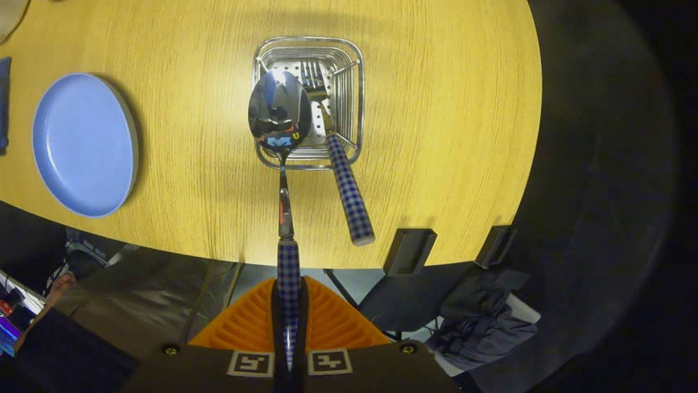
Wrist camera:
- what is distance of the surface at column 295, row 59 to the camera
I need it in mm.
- The camera sees the surface at column 295, row 59 at a depth of 234 millimeters.
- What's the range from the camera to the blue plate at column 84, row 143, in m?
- From the lens, the blue plate at column 84, row 143 is about 0.204 meters away.
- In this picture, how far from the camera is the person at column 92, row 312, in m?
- The range from the camera to the person at column 92, row 312 is 0.219 meters.
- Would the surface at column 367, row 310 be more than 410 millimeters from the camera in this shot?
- yes
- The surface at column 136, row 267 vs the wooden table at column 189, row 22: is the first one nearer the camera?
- no
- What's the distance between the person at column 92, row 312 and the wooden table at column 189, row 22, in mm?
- Measured in 3D, the distance from the person at column 92, row 312 to the wooden table at column 189, row 22 is 495 millimeters.
